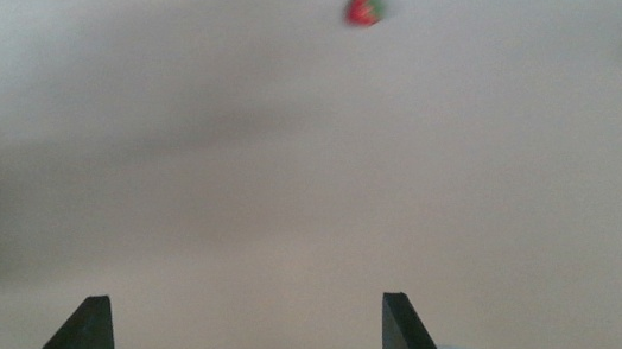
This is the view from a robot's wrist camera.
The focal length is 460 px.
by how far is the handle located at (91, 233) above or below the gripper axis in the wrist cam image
Handle not found

